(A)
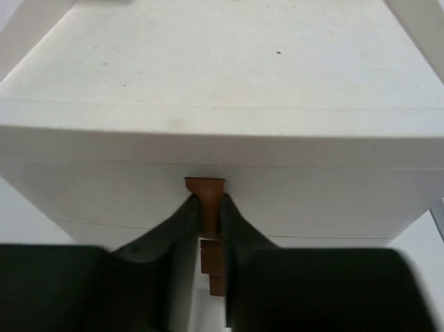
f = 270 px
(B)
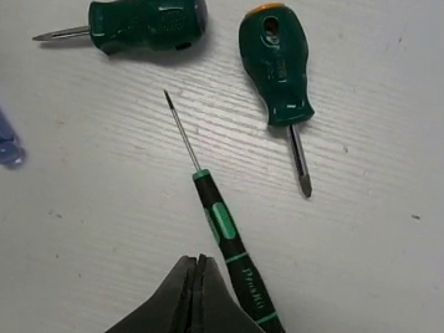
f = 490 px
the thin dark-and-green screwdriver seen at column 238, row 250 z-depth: 26 cm
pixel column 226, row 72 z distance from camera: 27 cm
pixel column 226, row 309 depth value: 10 cm
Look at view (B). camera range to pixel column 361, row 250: 26 cm
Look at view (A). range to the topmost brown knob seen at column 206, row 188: 14 cm
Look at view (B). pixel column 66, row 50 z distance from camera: 28 cm
